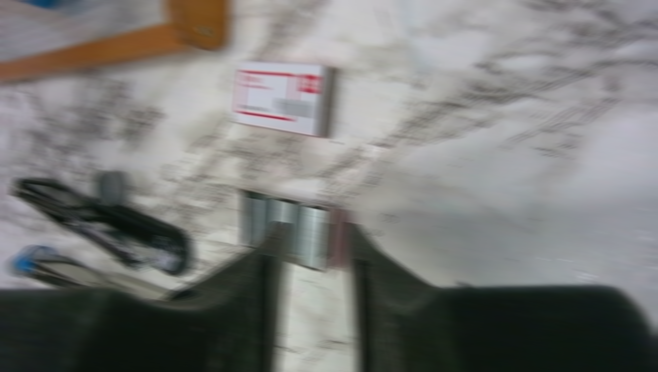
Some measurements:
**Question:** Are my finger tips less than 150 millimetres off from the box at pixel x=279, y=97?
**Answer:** Yes.

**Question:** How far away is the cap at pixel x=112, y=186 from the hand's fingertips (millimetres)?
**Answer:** 246

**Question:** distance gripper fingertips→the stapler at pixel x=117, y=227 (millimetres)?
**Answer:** 241

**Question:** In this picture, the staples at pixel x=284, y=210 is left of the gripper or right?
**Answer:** left

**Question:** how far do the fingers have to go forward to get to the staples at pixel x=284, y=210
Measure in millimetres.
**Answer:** 40

